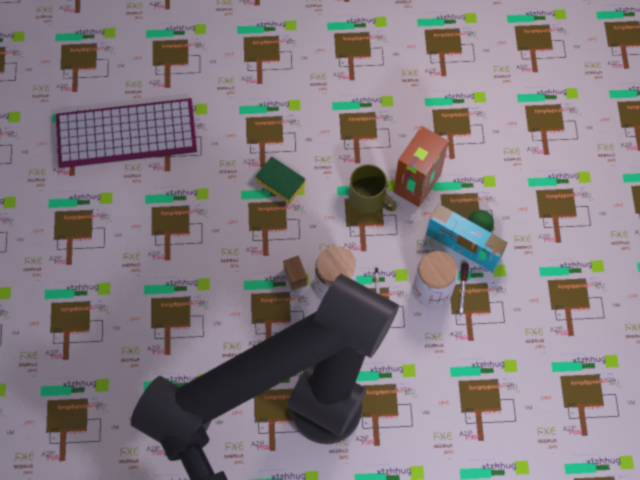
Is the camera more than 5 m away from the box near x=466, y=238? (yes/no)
no

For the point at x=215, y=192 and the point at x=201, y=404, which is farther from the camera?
the point at x=215, y=192

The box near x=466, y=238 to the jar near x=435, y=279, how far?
0.13 m

